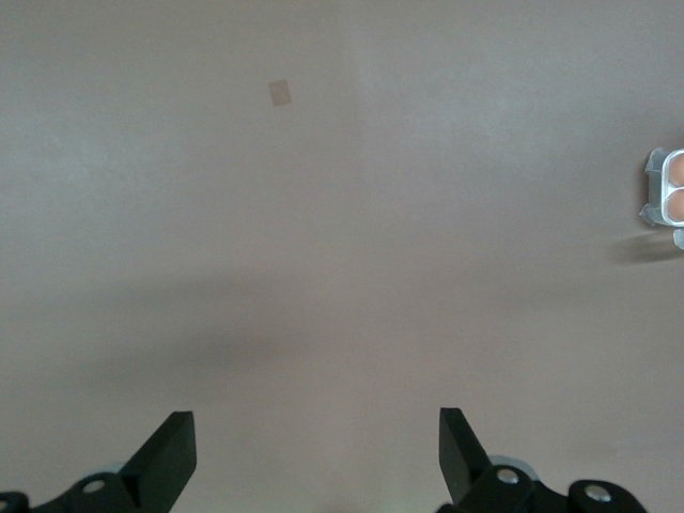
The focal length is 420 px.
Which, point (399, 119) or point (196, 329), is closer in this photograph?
point (399, 119)

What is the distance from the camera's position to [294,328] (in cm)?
58.0

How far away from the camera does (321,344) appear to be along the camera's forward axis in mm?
586

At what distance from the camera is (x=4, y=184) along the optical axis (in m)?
0.53

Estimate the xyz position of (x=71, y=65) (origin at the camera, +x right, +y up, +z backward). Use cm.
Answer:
(-34.1, 24.3, -51.0)

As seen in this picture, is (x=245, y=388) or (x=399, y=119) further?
(x=245, y=388)

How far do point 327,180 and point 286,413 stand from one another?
0.34 m

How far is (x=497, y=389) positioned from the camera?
1.984 feet

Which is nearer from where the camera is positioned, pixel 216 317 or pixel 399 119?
pixel 399 119

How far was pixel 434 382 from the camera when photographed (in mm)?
600

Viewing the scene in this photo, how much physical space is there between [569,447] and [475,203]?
403 mm

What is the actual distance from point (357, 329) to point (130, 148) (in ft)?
1.26

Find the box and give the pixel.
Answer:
(673, 188)

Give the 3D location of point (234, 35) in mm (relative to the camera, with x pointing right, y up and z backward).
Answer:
(-137, 279, -509)

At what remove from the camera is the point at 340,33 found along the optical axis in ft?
1.68

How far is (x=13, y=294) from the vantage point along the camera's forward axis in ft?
1.84

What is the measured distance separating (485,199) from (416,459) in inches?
15.59

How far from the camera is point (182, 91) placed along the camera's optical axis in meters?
0.52
